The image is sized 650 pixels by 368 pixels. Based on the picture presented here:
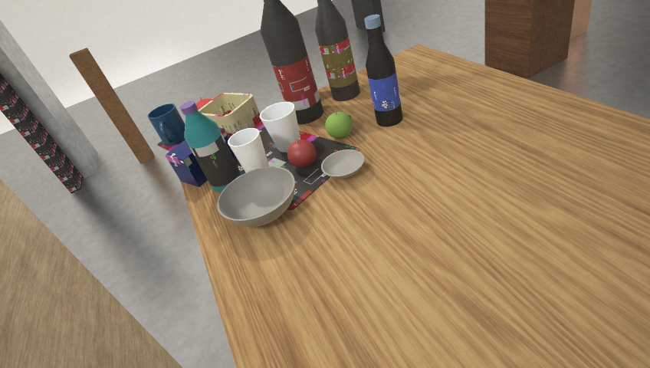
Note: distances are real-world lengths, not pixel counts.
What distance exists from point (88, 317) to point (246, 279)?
0.600 m

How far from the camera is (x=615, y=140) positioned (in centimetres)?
66.7

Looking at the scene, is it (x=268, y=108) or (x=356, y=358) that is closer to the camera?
(x=356, y=358)

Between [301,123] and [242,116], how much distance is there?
0.153 meters

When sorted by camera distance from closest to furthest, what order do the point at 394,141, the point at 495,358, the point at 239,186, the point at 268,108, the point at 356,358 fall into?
the point at 495,358 → the point at 356,358 → the point at 239,186 → the point at 394,141 → the point at 268,108

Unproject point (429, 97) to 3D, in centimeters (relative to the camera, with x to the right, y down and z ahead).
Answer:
(24.8, -20.4, 93.3)

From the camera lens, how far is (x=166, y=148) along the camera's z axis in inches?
42.27

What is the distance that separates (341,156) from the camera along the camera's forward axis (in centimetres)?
80.9

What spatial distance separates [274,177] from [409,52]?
0.643 meters

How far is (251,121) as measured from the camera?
1.031m

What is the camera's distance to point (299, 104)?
95.4cm

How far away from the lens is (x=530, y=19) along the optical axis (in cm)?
236.5

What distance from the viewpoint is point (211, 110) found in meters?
1.067

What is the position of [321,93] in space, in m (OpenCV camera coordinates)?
(-0.010, -0.254, 1.102)

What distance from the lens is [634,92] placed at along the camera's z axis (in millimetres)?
2198

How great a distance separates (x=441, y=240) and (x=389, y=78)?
0.374 meters

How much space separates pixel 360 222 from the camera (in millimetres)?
668

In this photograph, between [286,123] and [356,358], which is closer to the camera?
[356,358]

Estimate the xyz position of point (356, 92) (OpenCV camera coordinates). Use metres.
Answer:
(0.083, -0.239, 1.028)

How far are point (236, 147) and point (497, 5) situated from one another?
95.83 inches

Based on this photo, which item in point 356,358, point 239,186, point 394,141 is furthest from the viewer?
point 394,141

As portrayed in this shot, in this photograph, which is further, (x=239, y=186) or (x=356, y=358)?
(x=239, y=186)

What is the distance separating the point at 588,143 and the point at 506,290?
347 millimetres
